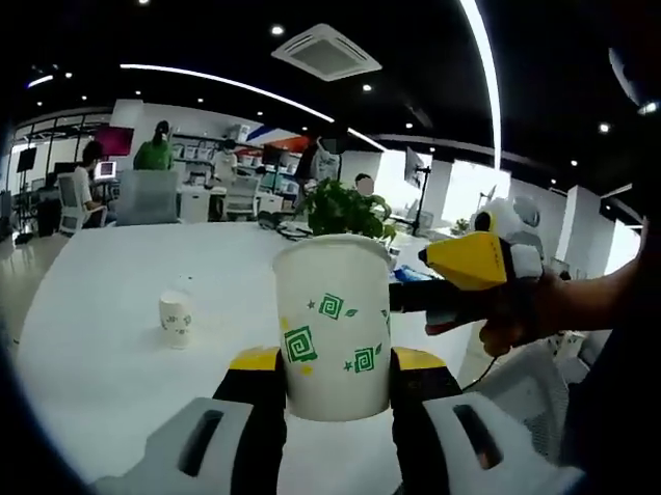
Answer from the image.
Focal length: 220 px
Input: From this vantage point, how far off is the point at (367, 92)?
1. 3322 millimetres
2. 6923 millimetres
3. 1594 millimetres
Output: 1
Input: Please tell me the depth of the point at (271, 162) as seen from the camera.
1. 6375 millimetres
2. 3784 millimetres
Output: 2
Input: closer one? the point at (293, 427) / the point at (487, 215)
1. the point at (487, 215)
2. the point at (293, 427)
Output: 1
